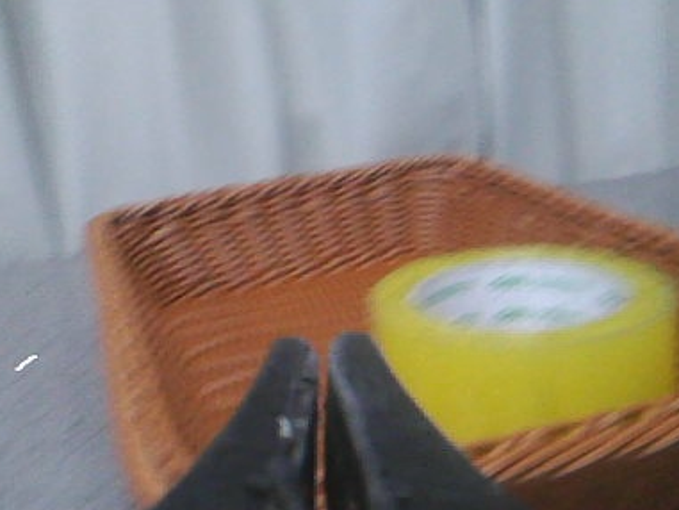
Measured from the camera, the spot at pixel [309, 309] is 475 millimeters away.
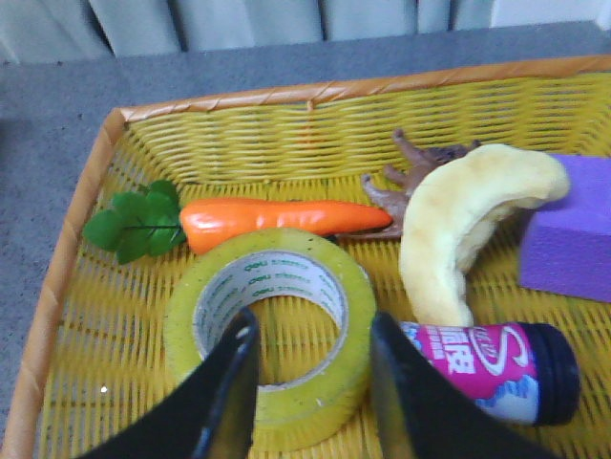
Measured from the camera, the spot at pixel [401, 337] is 98 millimeters away.
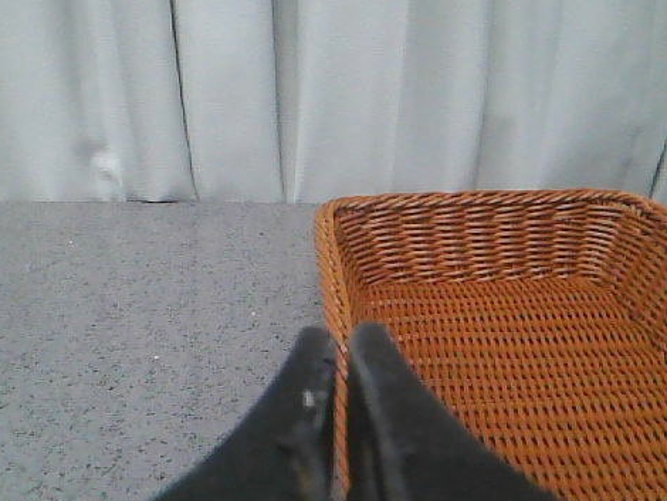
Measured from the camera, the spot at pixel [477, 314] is 455 millimeters away.
